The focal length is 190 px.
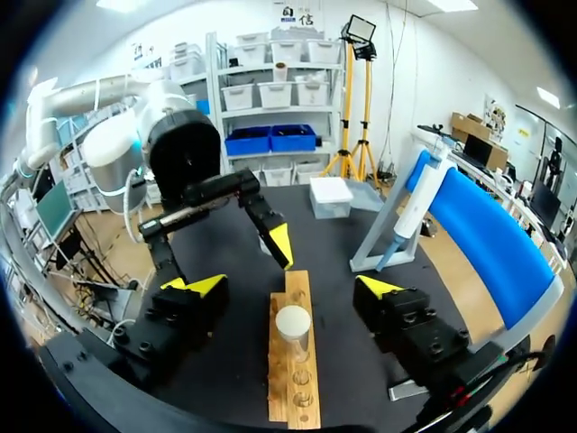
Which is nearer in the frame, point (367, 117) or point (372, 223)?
point (372, 223)

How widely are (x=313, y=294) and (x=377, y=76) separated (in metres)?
2.483

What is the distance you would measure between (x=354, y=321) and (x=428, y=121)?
3013 millimetres

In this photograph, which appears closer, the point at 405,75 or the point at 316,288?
the point at 316,288

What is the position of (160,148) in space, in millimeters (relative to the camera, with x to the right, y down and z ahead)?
(-101, -48, 116)

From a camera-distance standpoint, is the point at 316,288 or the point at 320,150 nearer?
the point at 316,288

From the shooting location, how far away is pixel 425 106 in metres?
1.928

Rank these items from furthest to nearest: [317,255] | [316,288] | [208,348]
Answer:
[317,255] > [316,288] > [208,348]

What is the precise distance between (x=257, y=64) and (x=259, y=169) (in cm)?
113.7

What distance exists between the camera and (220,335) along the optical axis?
0.268m

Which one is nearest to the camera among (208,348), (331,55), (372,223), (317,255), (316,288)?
(208,348)

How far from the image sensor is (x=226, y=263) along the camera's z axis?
407 mm

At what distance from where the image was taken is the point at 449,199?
6.92 inches

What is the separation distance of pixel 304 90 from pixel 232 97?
0.642 m

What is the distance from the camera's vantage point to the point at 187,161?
5.57 inches

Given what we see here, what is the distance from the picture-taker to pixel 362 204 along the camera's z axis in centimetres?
52.5

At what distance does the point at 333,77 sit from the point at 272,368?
224.8cm

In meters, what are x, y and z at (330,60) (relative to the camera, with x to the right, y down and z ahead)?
(0.337, -1.332, 1.282)

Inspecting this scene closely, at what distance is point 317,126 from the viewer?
212.7cm

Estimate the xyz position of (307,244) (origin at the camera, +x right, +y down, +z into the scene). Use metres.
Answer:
(0.037, 0.082, 0.454)

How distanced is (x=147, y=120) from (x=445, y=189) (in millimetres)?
390

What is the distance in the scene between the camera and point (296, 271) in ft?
0.948

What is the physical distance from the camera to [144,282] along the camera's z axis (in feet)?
3.656
